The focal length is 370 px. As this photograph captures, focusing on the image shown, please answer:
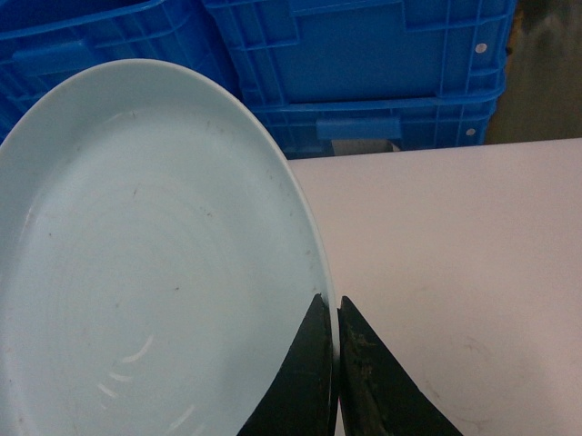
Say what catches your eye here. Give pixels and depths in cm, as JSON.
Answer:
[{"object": "blue tray", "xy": [177, 45], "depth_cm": 37.9}, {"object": "white table", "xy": [455, 272], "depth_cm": 33.2}]

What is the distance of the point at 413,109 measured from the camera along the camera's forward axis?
41.7 centimetres

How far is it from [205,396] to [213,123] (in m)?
0.09

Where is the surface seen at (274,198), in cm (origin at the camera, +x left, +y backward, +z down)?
(0.7, -11.1, -0.9)

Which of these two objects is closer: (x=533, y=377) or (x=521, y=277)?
(x=533, y=377)

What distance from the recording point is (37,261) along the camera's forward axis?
15.8cm

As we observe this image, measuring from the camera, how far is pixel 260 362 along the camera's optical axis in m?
0.11

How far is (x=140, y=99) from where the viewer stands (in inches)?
5.13

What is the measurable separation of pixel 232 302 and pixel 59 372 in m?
0.09

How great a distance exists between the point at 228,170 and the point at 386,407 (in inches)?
3.34

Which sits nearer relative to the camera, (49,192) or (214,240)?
(214,240)

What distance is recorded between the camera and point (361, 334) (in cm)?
8.0

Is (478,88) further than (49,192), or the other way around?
(478,88)

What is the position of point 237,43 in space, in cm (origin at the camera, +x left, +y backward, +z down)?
(6.7, -40.3, -20.5)

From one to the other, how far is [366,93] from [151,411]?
1.275 feet

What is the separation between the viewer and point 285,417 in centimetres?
6.1

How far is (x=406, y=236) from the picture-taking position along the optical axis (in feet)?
1.20

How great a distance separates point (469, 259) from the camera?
33.7 cm
